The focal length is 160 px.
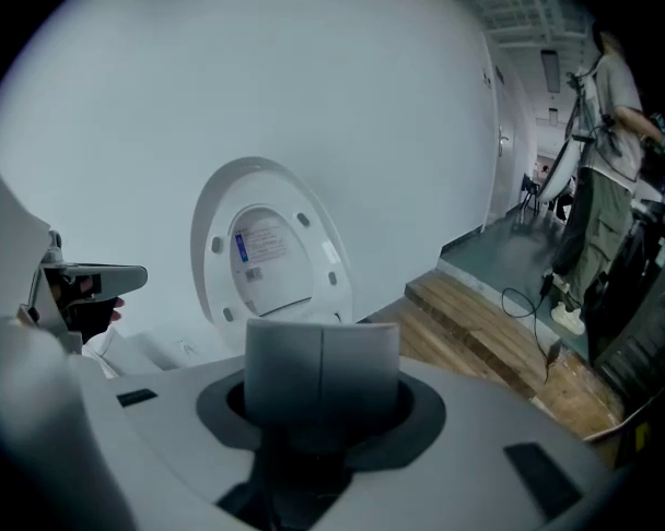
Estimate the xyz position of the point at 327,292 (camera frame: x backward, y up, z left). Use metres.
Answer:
(-0.462, -0.076, 0.014)

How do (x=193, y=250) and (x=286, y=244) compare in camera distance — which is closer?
(x=193, y=250)

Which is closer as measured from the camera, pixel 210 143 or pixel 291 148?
pixel 210 143

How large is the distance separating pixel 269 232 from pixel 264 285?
0.16 meters

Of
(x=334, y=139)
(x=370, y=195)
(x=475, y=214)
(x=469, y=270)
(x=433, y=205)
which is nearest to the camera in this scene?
(x=334, y=139)

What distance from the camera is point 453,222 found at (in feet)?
3.46

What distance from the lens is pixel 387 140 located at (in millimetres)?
555

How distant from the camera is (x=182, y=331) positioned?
50.3cm

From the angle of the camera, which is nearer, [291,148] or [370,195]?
[291,148]

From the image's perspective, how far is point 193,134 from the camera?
0.29 m

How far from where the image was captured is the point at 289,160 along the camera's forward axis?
0.44 m

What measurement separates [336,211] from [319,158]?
193mm

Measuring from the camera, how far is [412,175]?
69.0 cm

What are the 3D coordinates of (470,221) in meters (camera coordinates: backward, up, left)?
(-1.211, 0.392, -1.225)

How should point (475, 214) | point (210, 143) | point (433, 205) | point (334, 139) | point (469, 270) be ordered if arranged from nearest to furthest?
1. point (210, 143)
2. point (334, 139)
3. point (433, 205)
4. point (469, 270)
5. point (475, 214)

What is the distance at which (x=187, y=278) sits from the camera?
441 millimetres

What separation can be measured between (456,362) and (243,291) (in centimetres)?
103.7

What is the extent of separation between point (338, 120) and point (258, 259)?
0.52m

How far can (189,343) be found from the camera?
539 mm

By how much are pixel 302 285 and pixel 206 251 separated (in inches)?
11.50

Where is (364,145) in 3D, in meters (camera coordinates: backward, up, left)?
(-0.527, 0.438, -0.121)

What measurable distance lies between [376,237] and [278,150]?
539 mm

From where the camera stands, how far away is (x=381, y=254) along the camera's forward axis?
32.26 inches
